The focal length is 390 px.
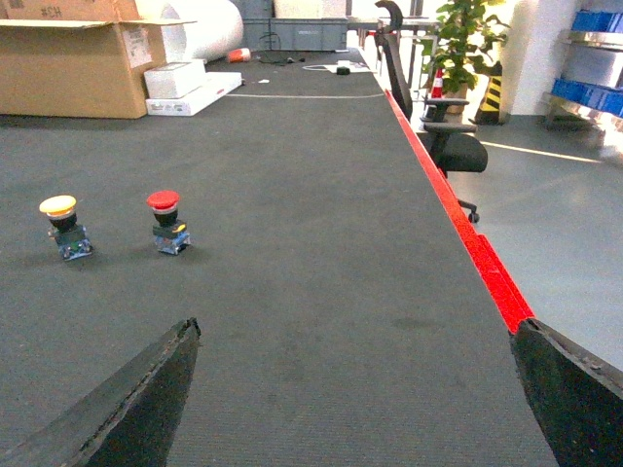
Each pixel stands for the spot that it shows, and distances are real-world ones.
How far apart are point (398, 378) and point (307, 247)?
242 mm

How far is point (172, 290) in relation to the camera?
461mm

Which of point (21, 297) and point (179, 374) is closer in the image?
point (179, 374)

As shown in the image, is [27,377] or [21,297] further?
[21,297]

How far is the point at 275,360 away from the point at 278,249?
199 millimetres

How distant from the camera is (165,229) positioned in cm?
50.4

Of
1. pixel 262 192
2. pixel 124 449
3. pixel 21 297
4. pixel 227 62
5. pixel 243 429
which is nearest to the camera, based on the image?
pixel 124 449

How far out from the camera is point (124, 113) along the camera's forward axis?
1.131 meters

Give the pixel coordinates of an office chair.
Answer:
[453,146]

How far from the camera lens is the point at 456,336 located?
40.0 centimetres

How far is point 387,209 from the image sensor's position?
656mm

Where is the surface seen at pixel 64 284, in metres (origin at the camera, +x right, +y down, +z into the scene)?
(-0.305, 0.051, 0.469)

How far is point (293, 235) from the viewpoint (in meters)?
0.575

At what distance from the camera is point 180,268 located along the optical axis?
499 millimetres

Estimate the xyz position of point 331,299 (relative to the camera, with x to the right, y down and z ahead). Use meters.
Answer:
(0.016, 0.065, 0.450)

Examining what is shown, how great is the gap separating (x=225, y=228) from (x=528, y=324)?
534 millimetres

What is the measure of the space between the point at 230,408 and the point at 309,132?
826 mm

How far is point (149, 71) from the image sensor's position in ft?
3.701
